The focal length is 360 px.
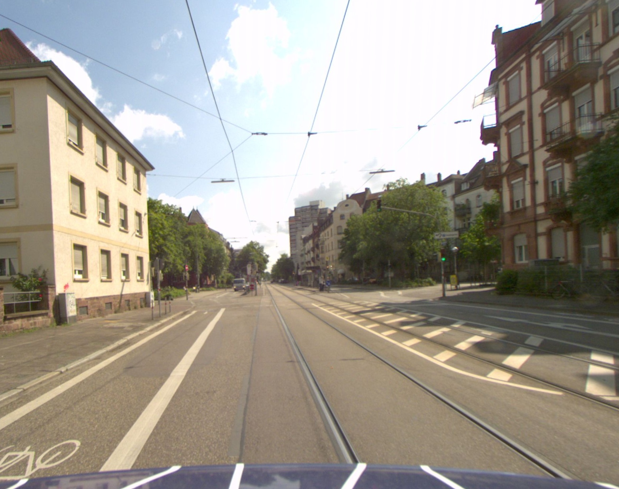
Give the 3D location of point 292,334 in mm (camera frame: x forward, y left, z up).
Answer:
(10928, 624, -2753)

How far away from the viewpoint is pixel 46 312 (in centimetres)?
1190

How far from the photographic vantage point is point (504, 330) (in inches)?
429

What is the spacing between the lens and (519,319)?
43.5 ft

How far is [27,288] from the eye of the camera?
38.2ft

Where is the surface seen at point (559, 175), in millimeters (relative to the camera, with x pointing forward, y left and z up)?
(25624, -14434, 3929)

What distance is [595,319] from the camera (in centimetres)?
1277

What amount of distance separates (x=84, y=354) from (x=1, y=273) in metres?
8.47

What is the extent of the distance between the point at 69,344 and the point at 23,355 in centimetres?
162

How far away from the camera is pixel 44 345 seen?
8.83m

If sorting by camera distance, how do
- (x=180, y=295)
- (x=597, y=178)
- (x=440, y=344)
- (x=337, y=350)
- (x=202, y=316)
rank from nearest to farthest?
(x=337, y=350) → (x=440, y=344) → (x=597, y=178) → (x=202, y=316) → (x=180, y=295)

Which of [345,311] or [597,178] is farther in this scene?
[345,311]

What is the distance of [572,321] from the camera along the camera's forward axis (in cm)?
1244

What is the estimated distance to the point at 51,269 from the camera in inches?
493

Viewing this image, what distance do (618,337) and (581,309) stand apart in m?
5.67

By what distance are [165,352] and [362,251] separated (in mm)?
48917

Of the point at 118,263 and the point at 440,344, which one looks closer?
the point at 440,344

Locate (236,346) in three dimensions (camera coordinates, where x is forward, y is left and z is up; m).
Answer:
(8.90, 1.93, -2.63)

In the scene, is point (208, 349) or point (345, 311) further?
point (345, 311)

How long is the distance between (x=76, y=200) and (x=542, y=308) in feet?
64.9

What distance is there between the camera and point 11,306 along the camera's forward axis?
1212 cm

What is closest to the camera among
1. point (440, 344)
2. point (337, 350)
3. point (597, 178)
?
point (337, 350)

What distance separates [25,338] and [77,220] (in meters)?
6.40
